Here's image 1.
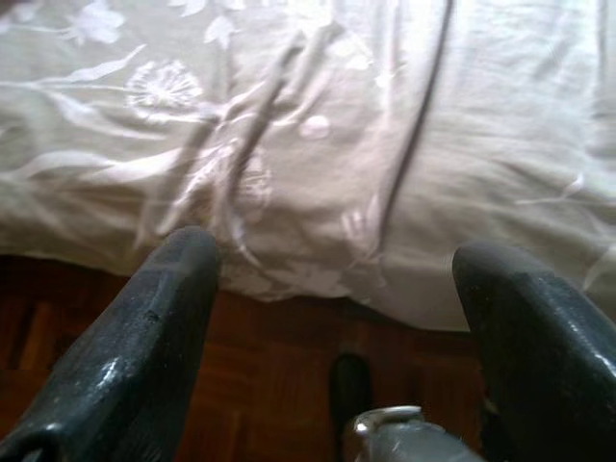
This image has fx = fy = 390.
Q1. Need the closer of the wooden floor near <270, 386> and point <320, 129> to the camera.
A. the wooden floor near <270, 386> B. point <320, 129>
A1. B

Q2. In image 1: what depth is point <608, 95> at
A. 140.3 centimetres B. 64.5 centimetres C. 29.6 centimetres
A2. C

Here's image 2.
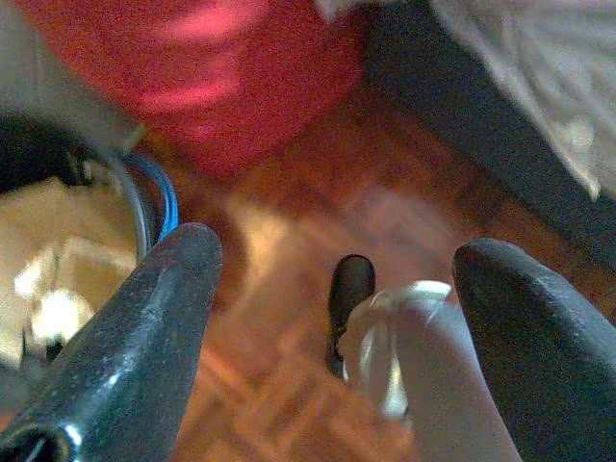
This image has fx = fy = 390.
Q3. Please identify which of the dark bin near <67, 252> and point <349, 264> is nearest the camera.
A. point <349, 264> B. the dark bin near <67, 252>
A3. B

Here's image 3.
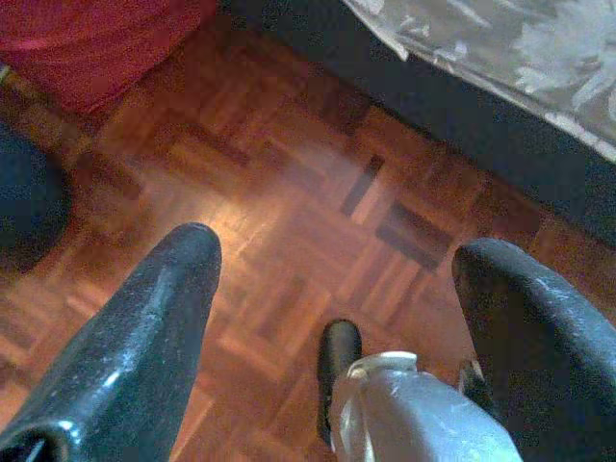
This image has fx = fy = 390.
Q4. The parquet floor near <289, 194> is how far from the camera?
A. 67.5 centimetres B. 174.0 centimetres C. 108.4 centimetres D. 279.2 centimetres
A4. A

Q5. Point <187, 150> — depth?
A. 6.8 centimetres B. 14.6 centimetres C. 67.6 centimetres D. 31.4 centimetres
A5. C

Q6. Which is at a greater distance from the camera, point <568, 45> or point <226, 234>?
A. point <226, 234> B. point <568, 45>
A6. A

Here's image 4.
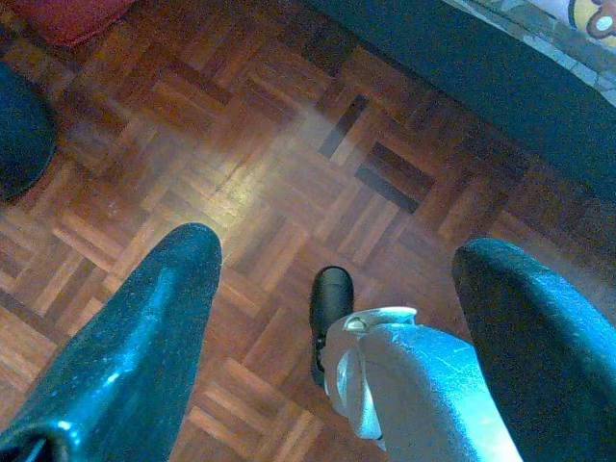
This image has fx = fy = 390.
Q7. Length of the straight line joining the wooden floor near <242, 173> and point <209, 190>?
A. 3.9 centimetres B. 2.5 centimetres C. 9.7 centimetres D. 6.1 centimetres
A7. D

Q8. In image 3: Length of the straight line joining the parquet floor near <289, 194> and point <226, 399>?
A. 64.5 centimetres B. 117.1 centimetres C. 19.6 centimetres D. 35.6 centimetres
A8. D

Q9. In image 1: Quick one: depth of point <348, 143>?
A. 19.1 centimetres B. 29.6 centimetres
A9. B

